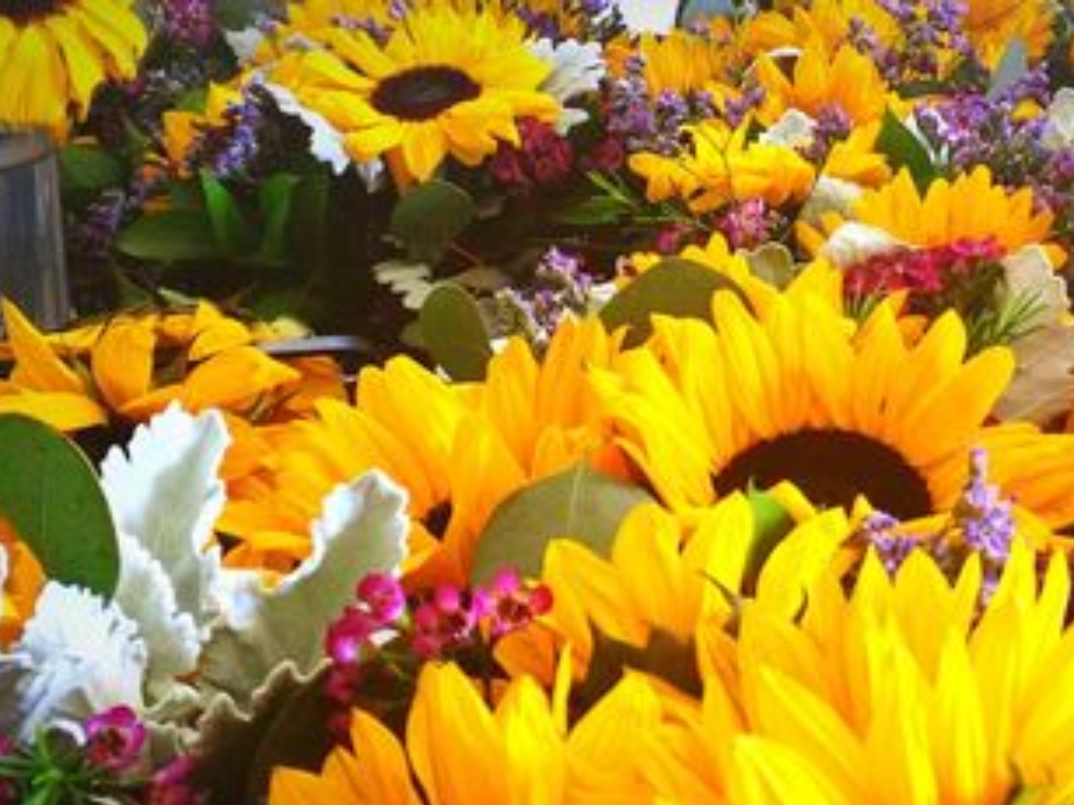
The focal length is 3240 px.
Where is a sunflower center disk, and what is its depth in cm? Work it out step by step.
Position in the image: (830, 470)
Opposite edges: (732, 460), (925, 484)
Apparent size = sqrt((925 - 732)^2 + (484 - 460)^2) = 194 px
Actual size: about 4.9 cm
Depth = focal length * actual size / apparent size = 3240 * 4.9 / 194 = 81.8 cm
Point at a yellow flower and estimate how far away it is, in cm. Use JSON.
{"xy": [851, 747], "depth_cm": 58.9}
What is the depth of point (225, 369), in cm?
92.9
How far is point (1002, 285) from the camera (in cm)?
93.4
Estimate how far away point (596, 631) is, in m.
0.667
